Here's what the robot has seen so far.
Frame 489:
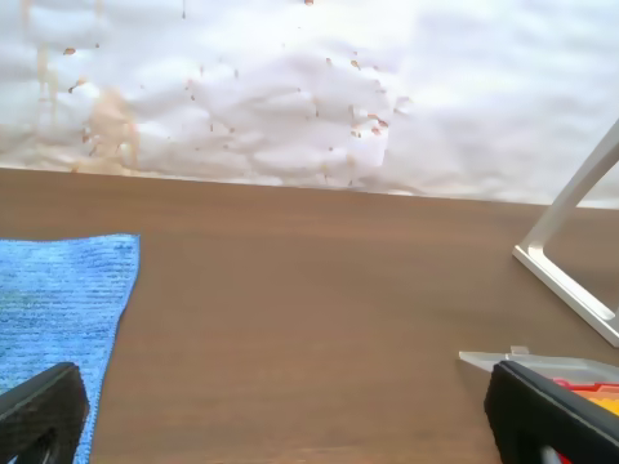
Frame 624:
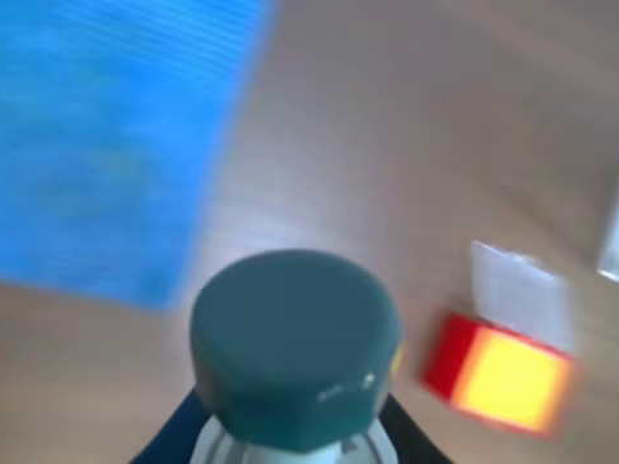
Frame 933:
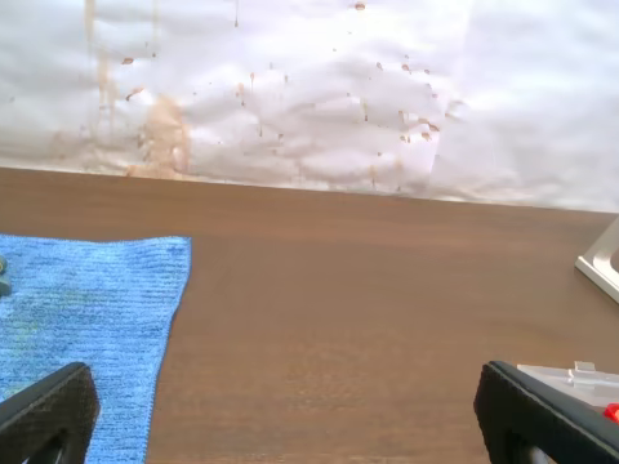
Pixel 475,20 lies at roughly 549 mm from the camera.
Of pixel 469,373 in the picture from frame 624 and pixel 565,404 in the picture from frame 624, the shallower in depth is pixel 469,373 in the picture from frame 624.
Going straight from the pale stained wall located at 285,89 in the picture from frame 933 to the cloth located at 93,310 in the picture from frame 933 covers 370 mm.
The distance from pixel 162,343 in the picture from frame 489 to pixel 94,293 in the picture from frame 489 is 83 mm.
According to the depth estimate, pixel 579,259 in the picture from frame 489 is 575 mm from the camera.
